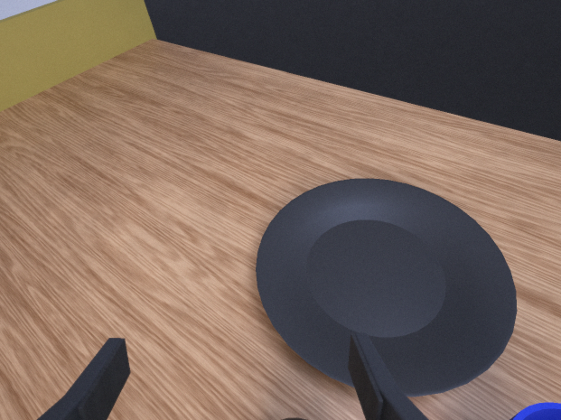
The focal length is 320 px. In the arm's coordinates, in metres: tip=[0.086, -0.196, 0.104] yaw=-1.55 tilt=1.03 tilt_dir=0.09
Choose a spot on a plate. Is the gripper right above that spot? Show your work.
Plate: at (387, 283)
Spot straight below the gripper: (273, 419)
Error right in the picture ≈ 0.117 m
Error up in the picture ≈ 0.111 m
Picture right, in the arm's axes = (cos(yaw), sin(yaw)) = (cos(-1.55), sin(-1.55)) = (0.021, -1.000)
Picture up, in the arm's axes = (-sin(yaw), cos(yaw)) = (1.000, 0.021)
Move = error right × picture right + error up × picture up = 0.117 × (0.021, -1.000) + 0.111 × (1.000, 0.021) = (0.113, -0.115) m
Target = tip + move = (0.086, -0.196) + (0.113, -0.115) = (0.199, -0.311) m
Length of the move = √(0.113² + (-0.115)²) = 0.161 m
Lined up (within 0.02 m)? 0.161 ≥ 0.02, so no
